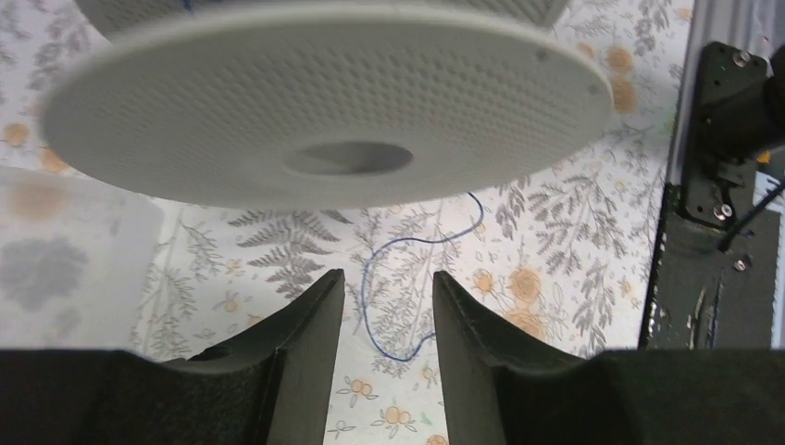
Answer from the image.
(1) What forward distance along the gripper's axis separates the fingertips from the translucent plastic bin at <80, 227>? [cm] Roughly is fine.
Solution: 12
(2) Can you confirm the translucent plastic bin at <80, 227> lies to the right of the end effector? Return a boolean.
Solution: False
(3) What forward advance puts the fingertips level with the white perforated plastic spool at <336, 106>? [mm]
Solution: 11
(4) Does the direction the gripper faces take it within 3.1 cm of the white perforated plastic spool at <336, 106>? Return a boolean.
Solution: False
